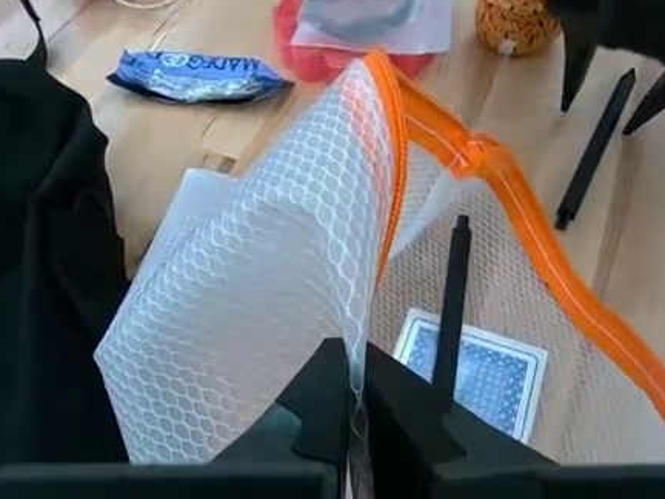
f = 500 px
| camera range to the blue patterned card @ (502,364) | 0.24 m |
| the blue packet @ (176,77) tip-to-tip length | 0.13 m |
| the blue packet @ (176,77) depth value | 0.36 m |
| distance from the blue packet @ (176,77) to the blue patterned card @ (502,364) | 0.29 m |
